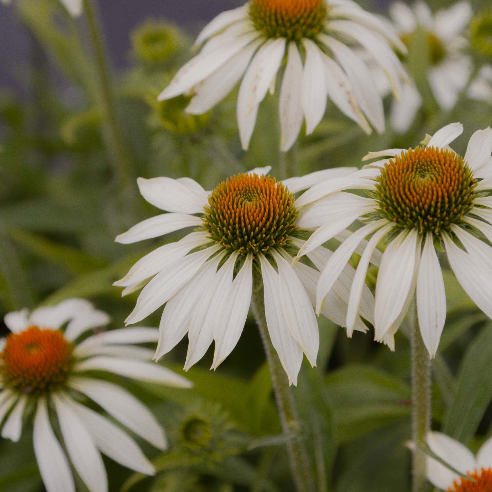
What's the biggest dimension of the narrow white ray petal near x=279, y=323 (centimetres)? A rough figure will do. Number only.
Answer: 4
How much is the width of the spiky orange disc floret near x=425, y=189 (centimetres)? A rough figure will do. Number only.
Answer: 3
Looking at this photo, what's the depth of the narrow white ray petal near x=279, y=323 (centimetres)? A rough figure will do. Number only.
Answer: 31
